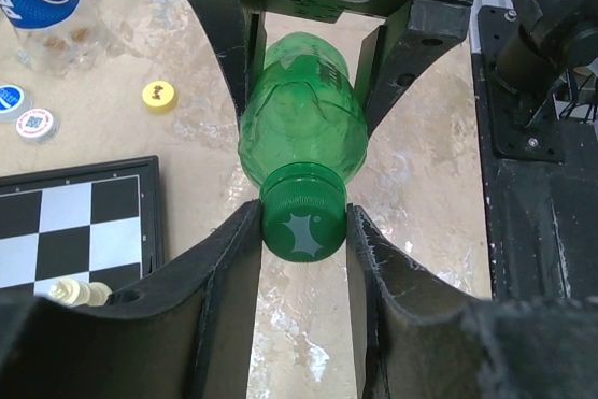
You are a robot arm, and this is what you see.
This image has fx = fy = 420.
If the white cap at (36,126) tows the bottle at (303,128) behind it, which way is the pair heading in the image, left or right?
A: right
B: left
B
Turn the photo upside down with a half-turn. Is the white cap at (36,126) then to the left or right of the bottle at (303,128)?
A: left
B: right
B
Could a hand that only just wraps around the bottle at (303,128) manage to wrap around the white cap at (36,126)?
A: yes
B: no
A
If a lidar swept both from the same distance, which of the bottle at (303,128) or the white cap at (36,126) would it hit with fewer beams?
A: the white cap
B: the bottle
A
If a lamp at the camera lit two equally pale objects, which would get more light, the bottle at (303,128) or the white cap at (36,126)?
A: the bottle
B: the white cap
A
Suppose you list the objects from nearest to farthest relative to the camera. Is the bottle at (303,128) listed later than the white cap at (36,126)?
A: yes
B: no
B
